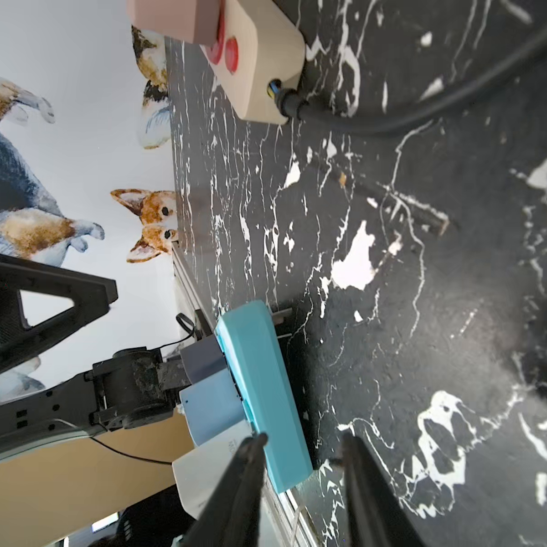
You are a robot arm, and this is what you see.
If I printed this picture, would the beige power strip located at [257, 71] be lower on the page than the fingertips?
no
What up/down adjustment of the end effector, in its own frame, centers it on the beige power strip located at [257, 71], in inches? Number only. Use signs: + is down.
-4.2
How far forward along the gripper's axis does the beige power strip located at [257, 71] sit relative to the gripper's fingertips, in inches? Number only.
4.9
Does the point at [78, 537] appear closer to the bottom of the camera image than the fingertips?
yes
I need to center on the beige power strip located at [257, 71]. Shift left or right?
left
